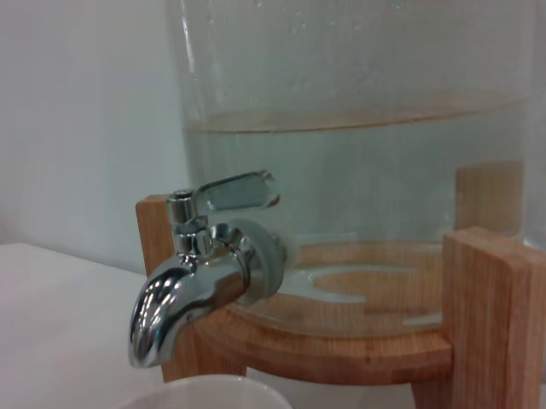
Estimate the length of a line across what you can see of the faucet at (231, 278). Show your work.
Real span ≈ 4.3 cm
Edges: (168, 259), (275, 292)
Span in the image = √((275 - 168)² + (292 - 259)²) = 112 px
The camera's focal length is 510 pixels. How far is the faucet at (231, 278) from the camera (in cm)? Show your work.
Distance = focal length · real span / span in the image = 510 · 4.3 / 112 = 19.6 cm
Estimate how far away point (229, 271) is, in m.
0.187
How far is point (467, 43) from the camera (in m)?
0.182
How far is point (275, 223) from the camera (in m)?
0.193
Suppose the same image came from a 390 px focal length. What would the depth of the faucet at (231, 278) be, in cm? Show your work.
Distance = focal length · real span / span in the image = 390 · 4.3 / 112 = 15.0 cm
